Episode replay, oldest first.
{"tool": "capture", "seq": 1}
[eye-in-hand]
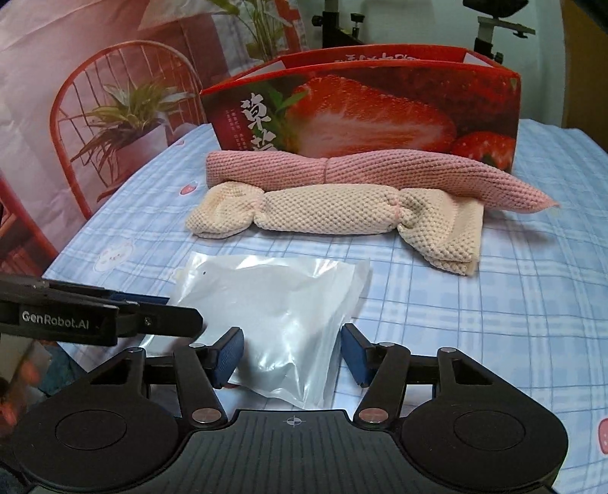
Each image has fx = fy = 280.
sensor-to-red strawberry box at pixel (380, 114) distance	207 millimetres
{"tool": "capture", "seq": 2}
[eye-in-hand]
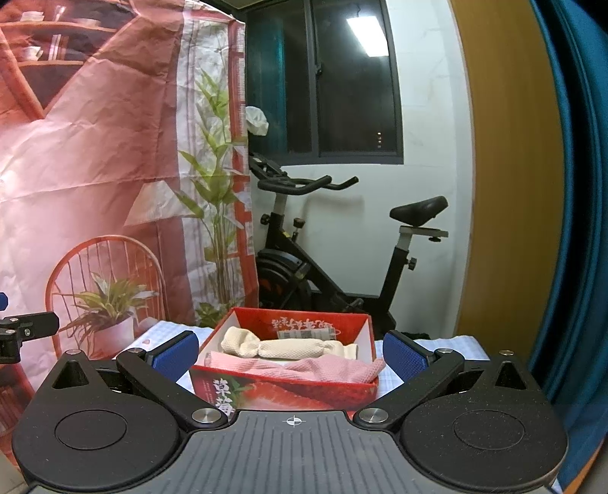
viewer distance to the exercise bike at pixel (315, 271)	1296 millimetres
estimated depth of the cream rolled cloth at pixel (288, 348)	522 millimetres
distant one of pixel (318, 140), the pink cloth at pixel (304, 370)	pixel (318, 140)
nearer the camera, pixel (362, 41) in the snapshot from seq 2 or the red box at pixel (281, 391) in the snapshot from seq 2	the red box at pixel (281, 391) in the snapshot from seq 2
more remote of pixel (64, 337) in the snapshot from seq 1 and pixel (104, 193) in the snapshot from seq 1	pixel (104, 193) in the snapshot from seq 1
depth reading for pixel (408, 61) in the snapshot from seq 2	1057 millimetres
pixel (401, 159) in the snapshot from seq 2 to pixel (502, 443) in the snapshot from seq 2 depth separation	1250 millimetres
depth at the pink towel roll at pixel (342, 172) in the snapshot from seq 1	234 millimetres
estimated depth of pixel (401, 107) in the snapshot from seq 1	194 millimetres
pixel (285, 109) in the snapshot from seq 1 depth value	234 millimetres
